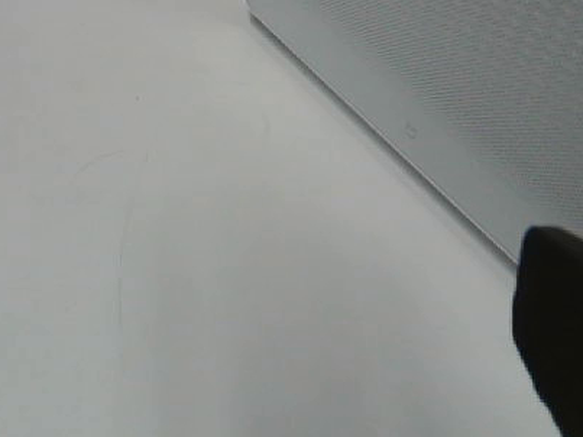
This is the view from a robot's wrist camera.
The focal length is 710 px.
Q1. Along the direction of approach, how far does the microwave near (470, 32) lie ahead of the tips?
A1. around 24.2 centimeters

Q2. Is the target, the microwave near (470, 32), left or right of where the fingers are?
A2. right

